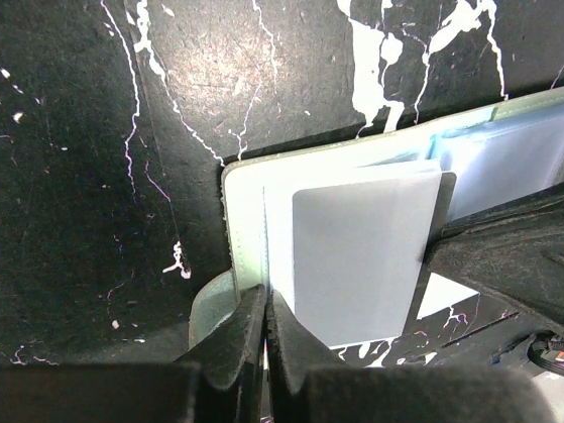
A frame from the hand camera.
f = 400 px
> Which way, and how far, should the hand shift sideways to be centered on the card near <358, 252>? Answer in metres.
0.034 metres right
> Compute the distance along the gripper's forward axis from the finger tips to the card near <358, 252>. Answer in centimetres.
~0.9 centimetres
